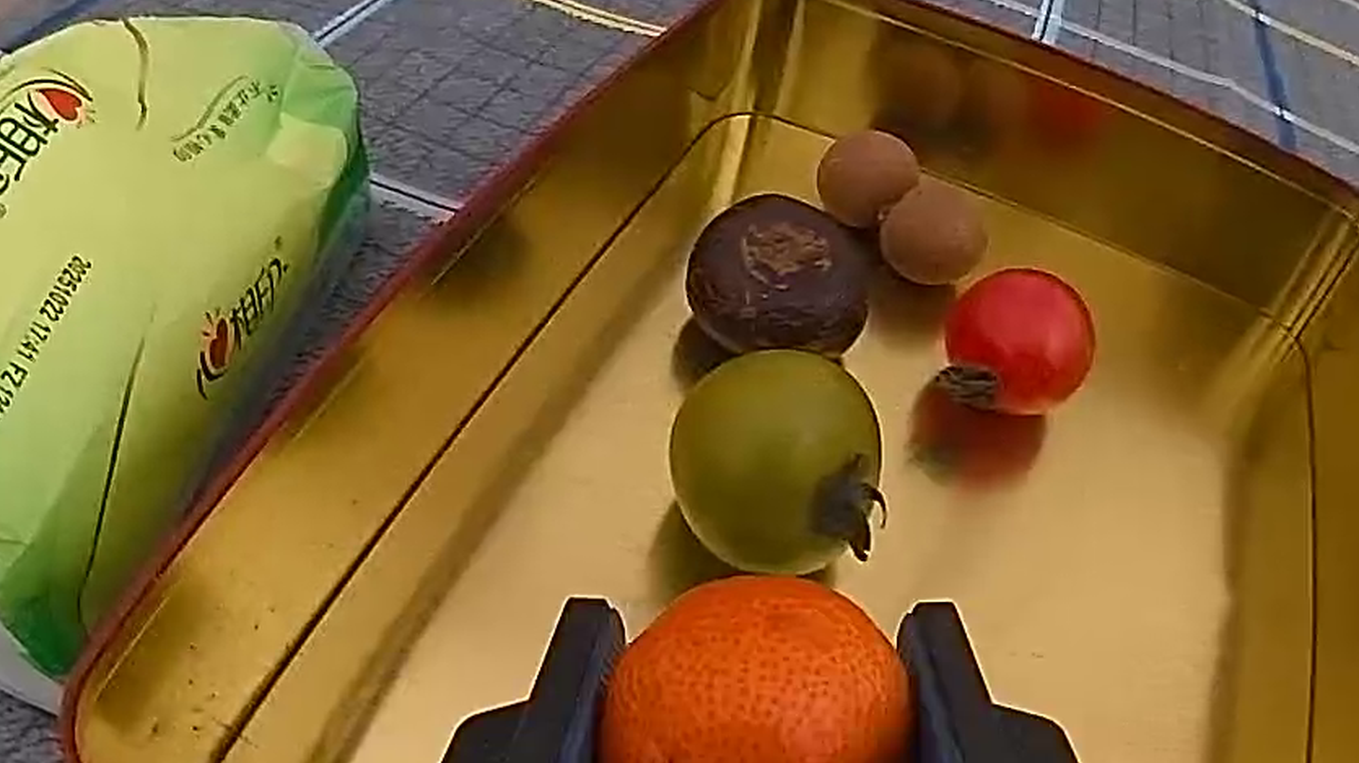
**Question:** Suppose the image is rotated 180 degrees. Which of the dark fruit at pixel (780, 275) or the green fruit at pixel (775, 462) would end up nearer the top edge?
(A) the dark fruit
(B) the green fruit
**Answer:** B

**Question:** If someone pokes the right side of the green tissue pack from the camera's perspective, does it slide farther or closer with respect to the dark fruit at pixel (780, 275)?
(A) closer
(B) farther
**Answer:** B

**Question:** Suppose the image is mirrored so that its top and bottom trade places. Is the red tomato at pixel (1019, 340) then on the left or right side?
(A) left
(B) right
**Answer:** B

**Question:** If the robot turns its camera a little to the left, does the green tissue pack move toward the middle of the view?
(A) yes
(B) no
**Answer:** A

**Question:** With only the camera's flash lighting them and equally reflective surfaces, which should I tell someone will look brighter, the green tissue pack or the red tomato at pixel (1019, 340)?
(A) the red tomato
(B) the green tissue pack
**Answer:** B

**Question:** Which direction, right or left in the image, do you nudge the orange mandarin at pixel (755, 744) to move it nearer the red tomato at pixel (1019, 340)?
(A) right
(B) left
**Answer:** A

